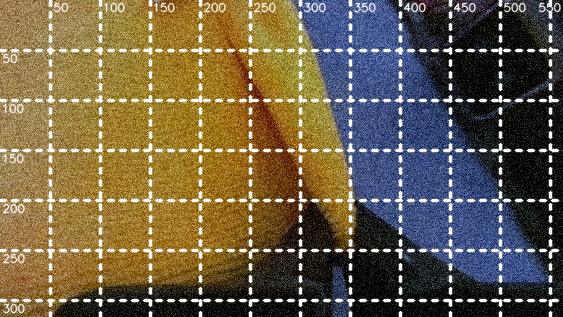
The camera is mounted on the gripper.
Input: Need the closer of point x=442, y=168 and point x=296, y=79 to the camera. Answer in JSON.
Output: {"value": "point x=296, y=79"}
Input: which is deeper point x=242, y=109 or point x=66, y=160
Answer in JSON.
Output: {"value": "point x=242, y=109"}
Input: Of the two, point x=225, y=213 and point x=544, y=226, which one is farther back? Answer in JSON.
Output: {"value": "point x=544, y=226"}
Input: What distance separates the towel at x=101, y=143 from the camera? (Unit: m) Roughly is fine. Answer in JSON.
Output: {"value_m": 0.11}
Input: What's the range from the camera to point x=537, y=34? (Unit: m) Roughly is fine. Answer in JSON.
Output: {"value_m": 0.15}
